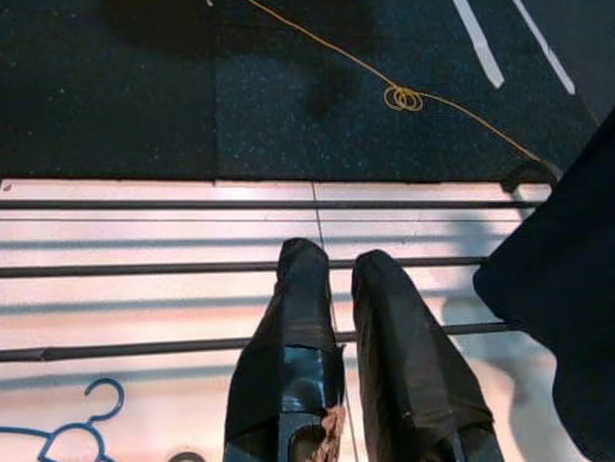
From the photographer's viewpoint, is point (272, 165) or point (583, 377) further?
point (272, 165)

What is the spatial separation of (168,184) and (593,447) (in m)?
0.72

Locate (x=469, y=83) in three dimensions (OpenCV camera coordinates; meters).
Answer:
(0.375, -0.342, 1.138)

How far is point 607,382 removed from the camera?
0.56m

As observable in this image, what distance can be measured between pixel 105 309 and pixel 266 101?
51.3 cm

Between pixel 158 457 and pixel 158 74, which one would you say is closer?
pixel 158 457

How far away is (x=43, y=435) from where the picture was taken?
2.025 feet

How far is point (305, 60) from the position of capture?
1.08 m

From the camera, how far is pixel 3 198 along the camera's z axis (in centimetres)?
78.5

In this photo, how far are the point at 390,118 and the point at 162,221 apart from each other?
0.52 meters

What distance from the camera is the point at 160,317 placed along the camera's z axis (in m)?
0.73

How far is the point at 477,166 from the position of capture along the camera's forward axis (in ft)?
3.31

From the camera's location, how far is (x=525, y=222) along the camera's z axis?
651mm

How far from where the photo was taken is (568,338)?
60.3 cm

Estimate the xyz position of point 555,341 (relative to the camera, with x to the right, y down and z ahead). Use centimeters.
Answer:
(30.8, 13.7, 62.3)

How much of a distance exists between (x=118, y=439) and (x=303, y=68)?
792mm

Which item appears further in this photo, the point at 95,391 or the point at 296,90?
the point at 296,90

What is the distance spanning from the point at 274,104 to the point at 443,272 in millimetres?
466

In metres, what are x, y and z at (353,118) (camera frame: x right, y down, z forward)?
(0.095, -0.231, 1.013)

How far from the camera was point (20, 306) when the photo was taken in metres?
0.70

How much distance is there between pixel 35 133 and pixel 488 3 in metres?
1.18
